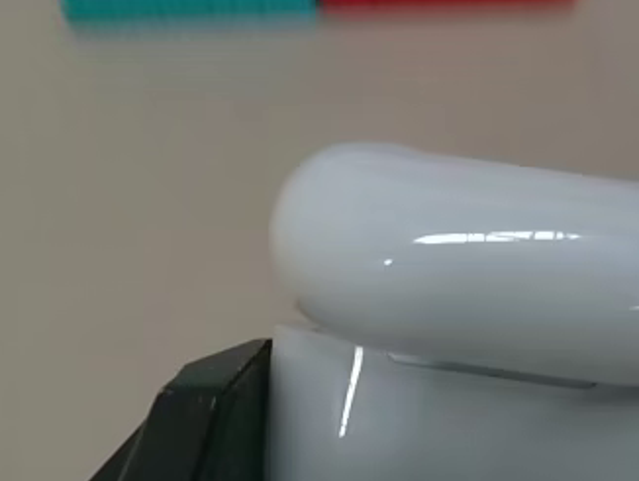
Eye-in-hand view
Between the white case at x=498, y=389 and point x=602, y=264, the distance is 0.019 m.
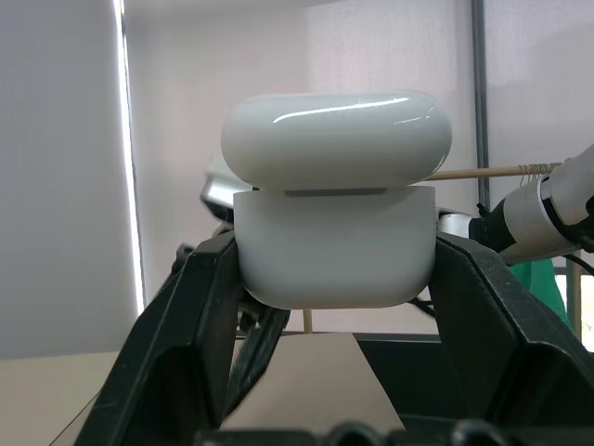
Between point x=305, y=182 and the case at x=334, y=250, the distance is 0.019 m.
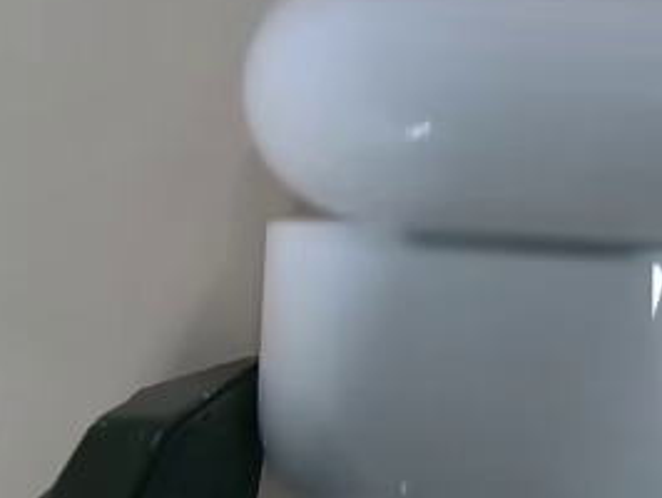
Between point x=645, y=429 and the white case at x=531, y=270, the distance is 0.017 m.
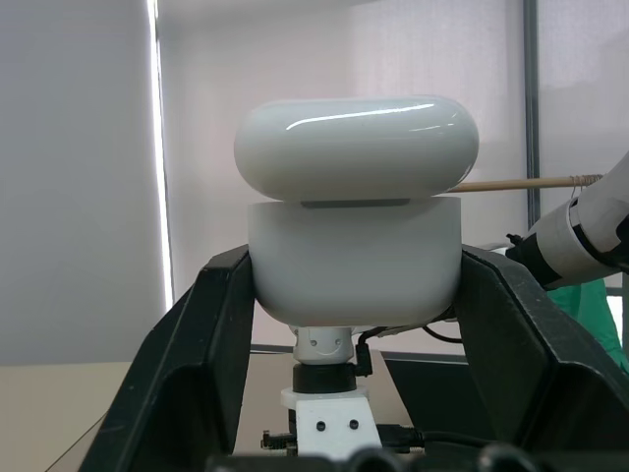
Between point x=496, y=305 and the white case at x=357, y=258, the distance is 0.029 m.
